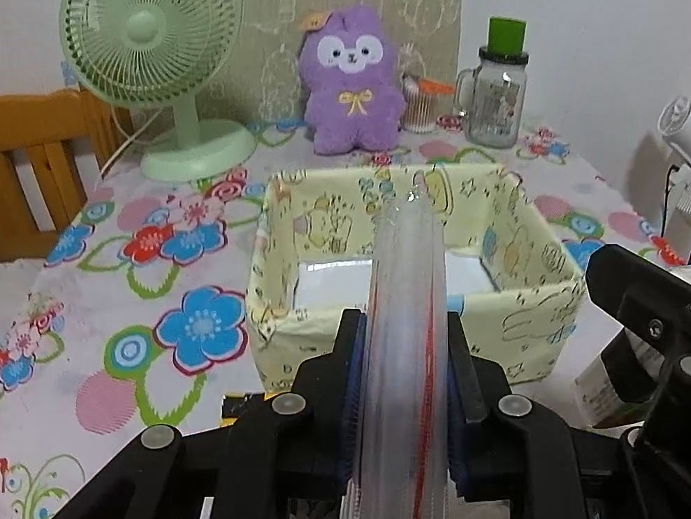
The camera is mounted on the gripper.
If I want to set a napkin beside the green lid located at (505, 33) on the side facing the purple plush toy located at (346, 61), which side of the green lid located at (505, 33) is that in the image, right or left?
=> Left
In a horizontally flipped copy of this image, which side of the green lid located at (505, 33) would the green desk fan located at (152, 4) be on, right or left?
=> Right
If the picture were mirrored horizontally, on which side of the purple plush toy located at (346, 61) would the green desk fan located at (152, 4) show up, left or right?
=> Right
